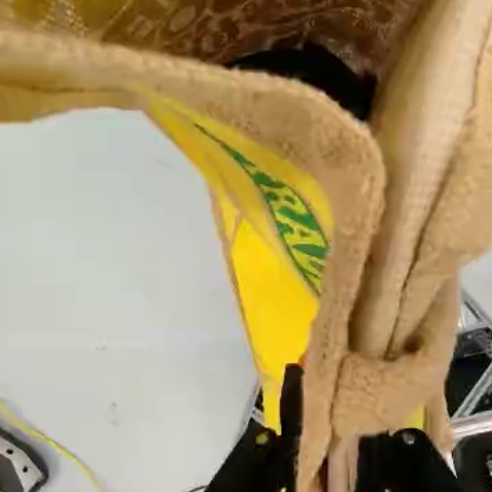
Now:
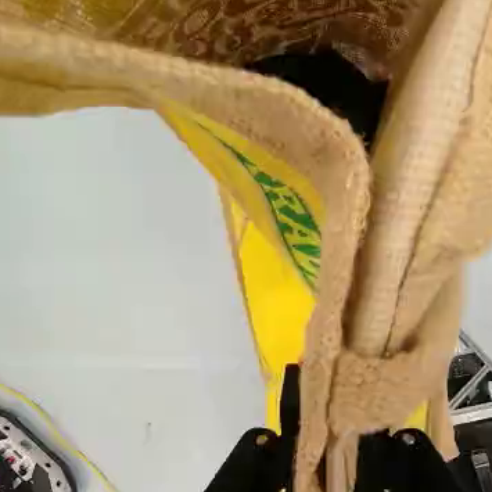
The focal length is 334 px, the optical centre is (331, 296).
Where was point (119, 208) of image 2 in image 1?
[30, 151]
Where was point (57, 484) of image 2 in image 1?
[24, 470]
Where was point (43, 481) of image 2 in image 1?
[7, 469]
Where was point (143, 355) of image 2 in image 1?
[94, 331]
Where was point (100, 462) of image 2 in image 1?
[68, 444]
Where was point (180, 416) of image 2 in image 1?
[149, 395]
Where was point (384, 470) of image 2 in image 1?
on the gripper
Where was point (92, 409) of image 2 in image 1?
[47, 392]
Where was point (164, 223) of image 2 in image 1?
[91, 169]
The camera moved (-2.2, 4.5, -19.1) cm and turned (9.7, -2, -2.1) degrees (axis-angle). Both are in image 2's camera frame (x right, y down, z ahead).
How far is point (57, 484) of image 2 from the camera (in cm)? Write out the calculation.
In image 1: (24, 470)
Lens distortion: too large to triangulate
Estimated depth: about 132.3 cm
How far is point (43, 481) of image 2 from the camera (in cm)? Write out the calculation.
In image 1: (7, 469)
Lens distortion: too large to triangulate
Estimated depth: about 128.6 cm
